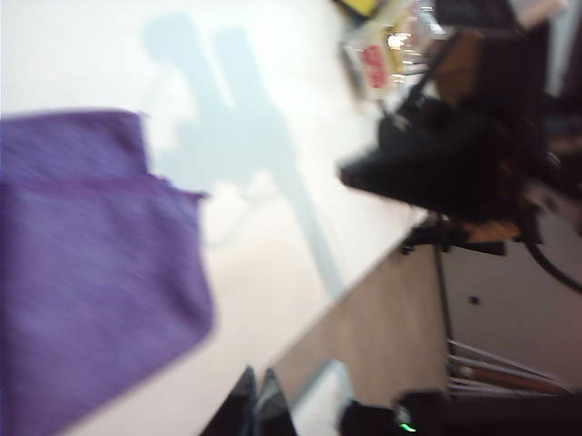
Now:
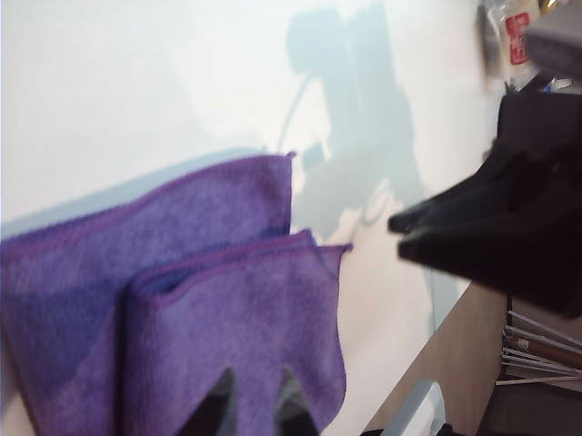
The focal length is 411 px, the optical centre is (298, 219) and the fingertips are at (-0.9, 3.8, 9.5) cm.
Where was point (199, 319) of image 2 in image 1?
[65, 227]
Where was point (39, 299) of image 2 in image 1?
out of view
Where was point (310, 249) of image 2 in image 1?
[164, 188]
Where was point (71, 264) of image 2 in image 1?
out of view
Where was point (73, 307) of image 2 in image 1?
out of view
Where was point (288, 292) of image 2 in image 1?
[147, 220]
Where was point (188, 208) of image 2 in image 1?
[48, 141]
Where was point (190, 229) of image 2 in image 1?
[51, 157]
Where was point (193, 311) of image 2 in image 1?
[57, 218]
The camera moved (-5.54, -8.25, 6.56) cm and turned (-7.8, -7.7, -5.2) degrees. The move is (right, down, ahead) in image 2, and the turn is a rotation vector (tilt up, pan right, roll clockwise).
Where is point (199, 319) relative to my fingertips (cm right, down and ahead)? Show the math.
In image 1: (65, 227)
Lens distortion: small
With the camera's turn undone = (65, 227) rotated by (7.8, 7.7, 5.2) degrees = (134, 154)
Parallax in y = 154 - 319 = -165 px
Pixels from centre = 154 - 219 = -65 px
Depth = (focal length * move down - pixels from centre * move ahead) / parallax = (411 * (-8.25) - (-65) * 6.56) / (-165) = (-3390.75 - (-426.4)) / (-165) = -2964.35 / (-165) = 18.0 cm
Right of the camera = (x - centre x) * depth / focal length = (199 - 298) * 18.0 / 411 = -4.3 cm
Down from the camera = (y - centre y) * depth / focal length = (319 - 219) * 18.0 / 411 = 4.4 cm
Offset = (right, down, depth) - fingertips = (-4.3, 4.4, 18.0) - (-0.9, 3.8, 9.5) = (-3.4, 0.6, 8.5) cm
Is that point where the fingertips would close? no
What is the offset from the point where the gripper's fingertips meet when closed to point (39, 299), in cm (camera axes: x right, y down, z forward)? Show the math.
In image 1: out of view, so can't triangulate
Depth ~ 12.7 cm
Right of the camera = (x - centre x) * depth / focal length = (39 - 298) * 12.7 / 411 = -8.0 cm
Down from the camera = (y - centre y) * depth / focal length = (299 - 219) * 12.7 / 411 = 2.5 cm
Offset = (right, down, depth) - fingertips = (-8.0, 2.5, 12.7) - (-0.9, 3.8, 9.5) = (-7.1, -1.3, 3.2) cm
Is that point where the fingertips would close? no
